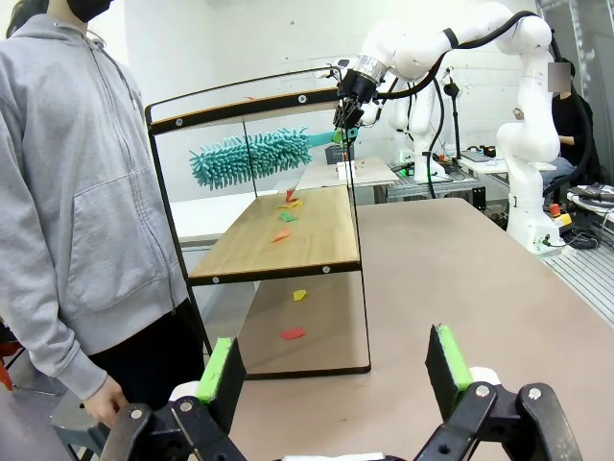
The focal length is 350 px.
Would you say the shelf at (x=287, y=240) is behind the spot at (x=443, y=40), depth-wise, from the camera's view? (yes/no)
Answer: No.
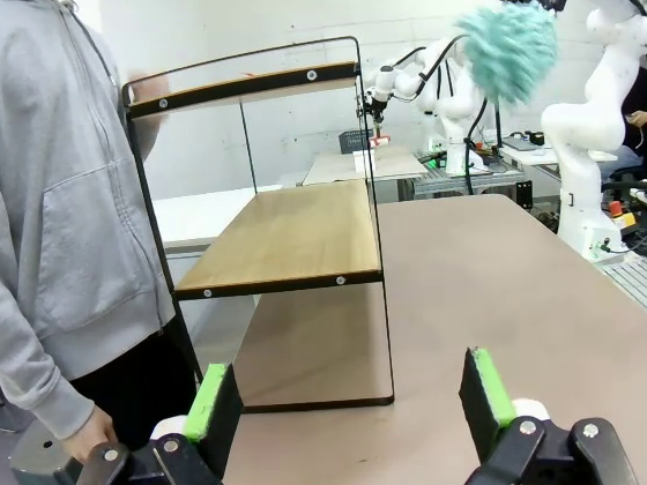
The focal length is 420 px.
Would you say the spot at (x=396, y=283) is behind the spot at (x=578, y=329), depth-wise, from the camera's view? (yes/no)
Answer: Yes.
